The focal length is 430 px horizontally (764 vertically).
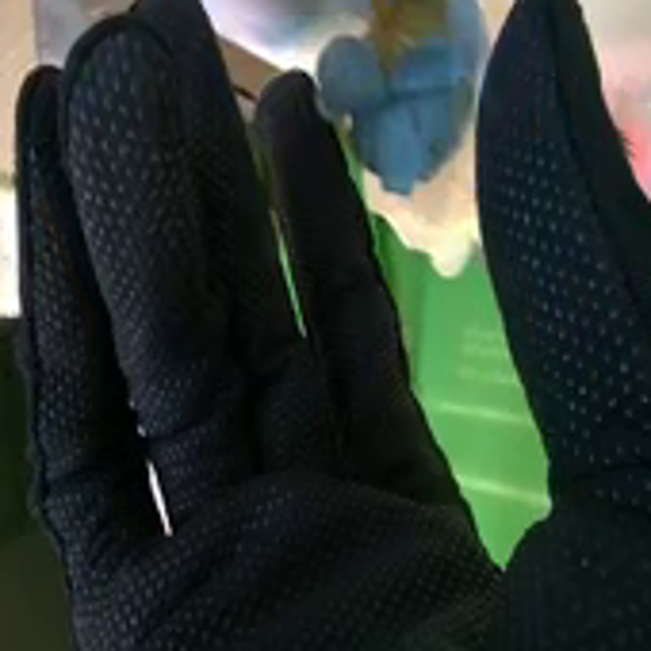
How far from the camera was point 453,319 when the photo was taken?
0.758 m

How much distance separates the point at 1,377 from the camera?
18.27 inches

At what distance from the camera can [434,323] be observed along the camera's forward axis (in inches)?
30.39

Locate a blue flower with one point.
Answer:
[411, 93]

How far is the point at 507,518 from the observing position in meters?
0.723

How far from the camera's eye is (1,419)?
0.465 meters
